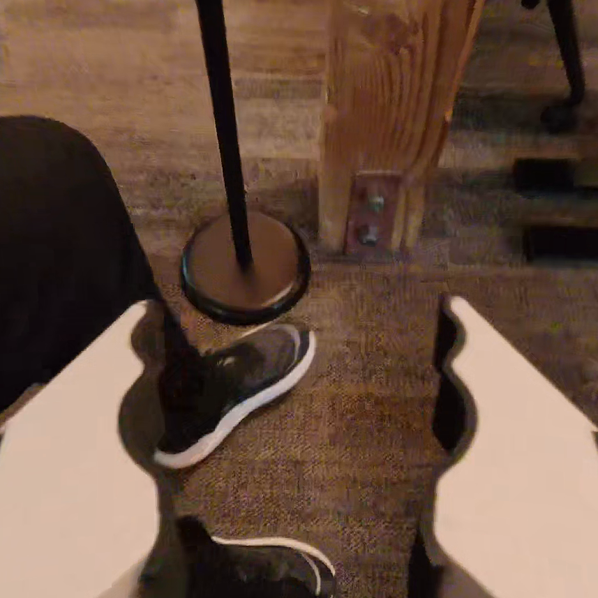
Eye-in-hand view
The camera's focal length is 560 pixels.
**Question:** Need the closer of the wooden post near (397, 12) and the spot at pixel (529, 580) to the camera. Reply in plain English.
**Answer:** Between the wooden post near (397, 12) and the spot at pixel (529, 580), the one closer to the camera is the spot at pixel (529, 580).

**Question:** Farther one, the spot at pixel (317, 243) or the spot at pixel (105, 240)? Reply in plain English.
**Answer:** Measured from the camera, the farther of the spot at pixel (317, 243) and the spot at pixel (105, 240) is the spot at pixel (317, 243).

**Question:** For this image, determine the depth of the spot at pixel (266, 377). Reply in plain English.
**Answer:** The spot at pixel (266, 377) has a depth from the camera of 35.2 inches.

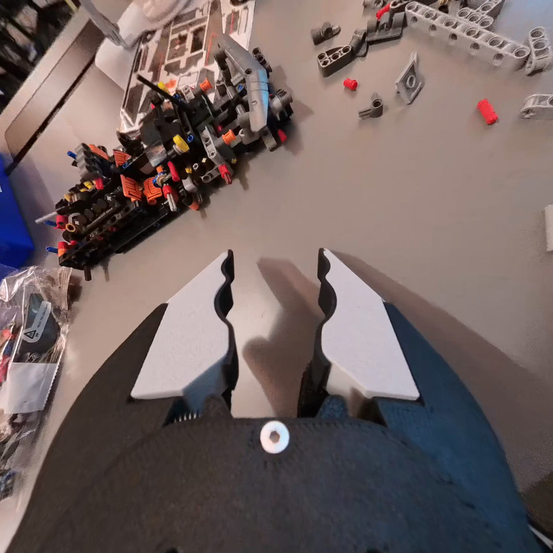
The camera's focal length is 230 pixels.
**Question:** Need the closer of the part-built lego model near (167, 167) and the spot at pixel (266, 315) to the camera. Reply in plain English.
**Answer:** Between the part-built lego model near (167, 167) and the spot at pixel (266, 315), the one closer to the camera is the spot at pixel (266, 315).

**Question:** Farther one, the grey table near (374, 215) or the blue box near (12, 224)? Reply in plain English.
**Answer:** Measured from the camera, the farther of the grey table near (374, 215) and the blue box near (12, 224) is the blue box.

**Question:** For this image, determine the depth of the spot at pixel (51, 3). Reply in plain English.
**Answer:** The spot at pixel (51, 3) has a depth from the camera of 88.2 inches.

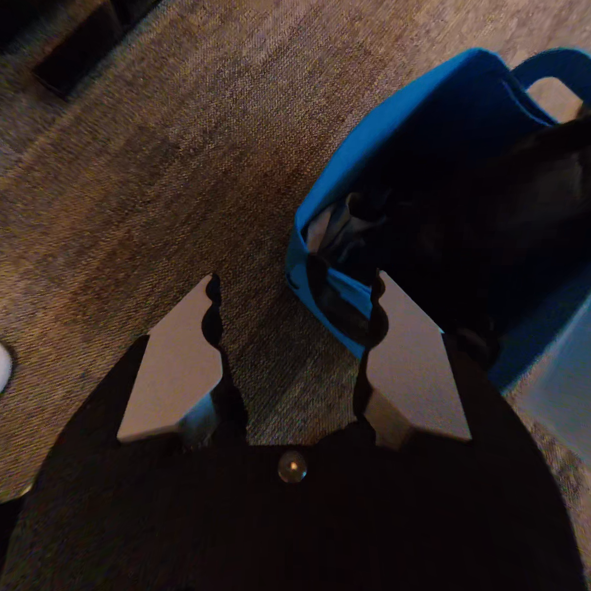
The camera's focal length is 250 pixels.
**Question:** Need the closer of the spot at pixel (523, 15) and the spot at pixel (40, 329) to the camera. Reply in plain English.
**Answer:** Between the spot at pixel (523, 15) and the spot at pixel (40, 329), the one closer to the camera is the spot at pixel (40, 329).

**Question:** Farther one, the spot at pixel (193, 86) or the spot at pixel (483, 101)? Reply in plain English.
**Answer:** Measured from the camera, the farther of the spot at pixel (193, 86) and the spot at pixel (483, 101) is the spot at pixel (193, 86).

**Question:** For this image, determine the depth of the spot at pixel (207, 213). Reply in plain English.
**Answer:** The spot at pixel (207, 213) has a depth from the camera of 21.8 inches.

